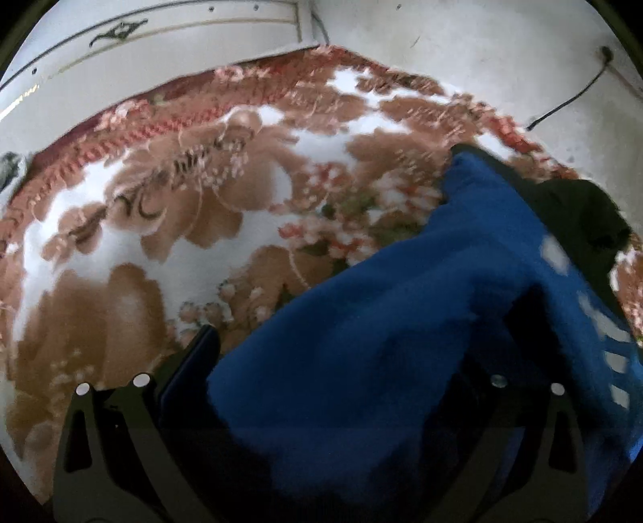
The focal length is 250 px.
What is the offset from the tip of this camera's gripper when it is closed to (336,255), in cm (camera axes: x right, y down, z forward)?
(0.8, -4.0, 2.4)

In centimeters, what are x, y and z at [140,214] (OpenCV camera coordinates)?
(-14.1, -3.7, 15.2)

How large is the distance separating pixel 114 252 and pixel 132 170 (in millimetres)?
116

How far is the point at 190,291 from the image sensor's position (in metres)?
0.12

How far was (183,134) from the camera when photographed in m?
0.23

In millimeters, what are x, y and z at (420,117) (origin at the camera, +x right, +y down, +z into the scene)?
(176, -254, 358)

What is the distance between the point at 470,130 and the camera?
34.9cm

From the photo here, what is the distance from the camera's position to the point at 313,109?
12.50 inches

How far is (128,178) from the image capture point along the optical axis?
17.7 centimetres

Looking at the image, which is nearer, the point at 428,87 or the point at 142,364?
the point at 142,364

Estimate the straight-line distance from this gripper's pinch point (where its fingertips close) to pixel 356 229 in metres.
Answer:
0.07

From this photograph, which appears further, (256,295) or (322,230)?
(322,230)

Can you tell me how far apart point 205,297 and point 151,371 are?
5.1 cm

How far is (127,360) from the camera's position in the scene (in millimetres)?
89

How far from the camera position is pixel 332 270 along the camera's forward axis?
0.15 meters

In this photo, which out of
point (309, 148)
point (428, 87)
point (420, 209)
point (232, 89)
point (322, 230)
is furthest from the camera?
point (428, 87)

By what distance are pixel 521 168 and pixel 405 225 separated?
354 millimetres

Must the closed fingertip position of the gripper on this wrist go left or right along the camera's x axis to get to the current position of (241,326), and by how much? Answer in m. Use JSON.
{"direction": "left", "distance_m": 0.041}

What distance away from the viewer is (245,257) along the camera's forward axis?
14.2 cm

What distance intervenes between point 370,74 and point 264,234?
543 mm

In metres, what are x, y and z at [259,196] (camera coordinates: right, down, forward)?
(-0.047, -0.048, 0.177)

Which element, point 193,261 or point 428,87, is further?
point 428,87

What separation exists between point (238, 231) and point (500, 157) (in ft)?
1.42

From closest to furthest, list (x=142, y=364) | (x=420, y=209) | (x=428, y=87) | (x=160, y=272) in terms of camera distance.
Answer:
(x=142, y=364) < (x=160, y=272) < (x=420, y=209) < (x=428, y=87)

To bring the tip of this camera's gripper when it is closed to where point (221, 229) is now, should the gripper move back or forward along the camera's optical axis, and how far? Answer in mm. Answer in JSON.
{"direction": "forward", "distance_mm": 24}

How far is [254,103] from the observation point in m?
0.30

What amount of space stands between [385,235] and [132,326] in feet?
0.56
